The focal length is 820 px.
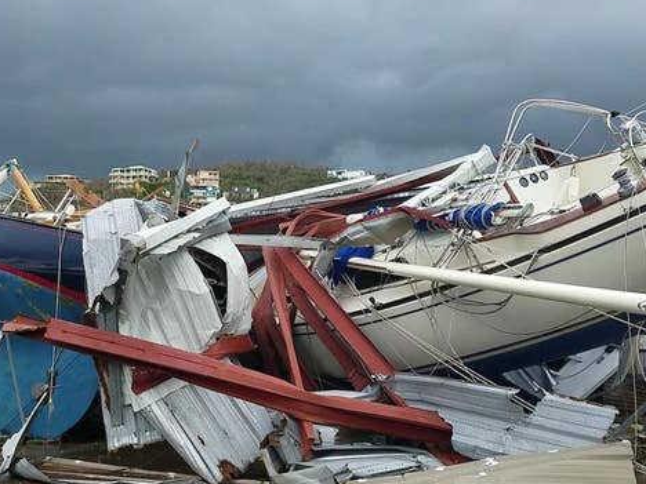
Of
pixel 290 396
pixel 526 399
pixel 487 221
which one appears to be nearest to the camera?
pixel 290 396

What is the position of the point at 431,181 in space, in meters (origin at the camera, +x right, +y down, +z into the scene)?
(1.86, -1.05, 14.46)

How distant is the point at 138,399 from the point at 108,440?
2.37 feet

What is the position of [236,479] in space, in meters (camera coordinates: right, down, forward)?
(-0.93, 2.56, 8.79)

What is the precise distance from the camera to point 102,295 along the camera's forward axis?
30.0 ft

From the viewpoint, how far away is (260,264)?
13301 mm

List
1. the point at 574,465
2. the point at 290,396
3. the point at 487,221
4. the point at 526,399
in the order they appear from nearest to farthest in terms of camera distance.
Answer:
the point at 574,465 < the point at 290,396 < the point at 487,221 < the point at 526,399

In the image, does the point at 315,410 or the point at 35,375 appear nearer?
the point at 315,410

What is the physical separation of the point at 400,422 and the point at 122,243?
144 inches

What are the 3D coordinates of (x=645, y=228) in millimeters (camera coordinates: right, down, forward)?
(3535, -149, 9369)

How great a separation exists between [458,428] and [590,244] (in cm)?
256

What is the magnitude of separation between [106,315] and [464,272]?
13.6 feet

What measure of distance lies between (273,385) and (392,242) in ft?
10.9

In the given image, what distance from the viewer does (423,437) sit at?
9240 mm

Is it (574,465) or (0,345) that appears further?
(0,345)

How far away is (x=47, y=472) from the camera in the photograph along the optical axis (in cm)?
893

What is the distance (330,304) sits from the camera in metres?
10.8

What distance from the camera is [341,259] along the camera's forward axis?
37.3 feet

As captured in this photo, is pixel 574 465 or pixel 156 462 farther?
pixel 156 462

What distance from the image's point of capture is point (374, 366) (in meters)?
10.3

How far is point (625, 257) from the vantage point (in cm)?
949

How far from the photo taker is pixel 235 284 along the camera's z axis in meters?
10.1

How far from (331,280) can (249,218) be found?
8.16 ft
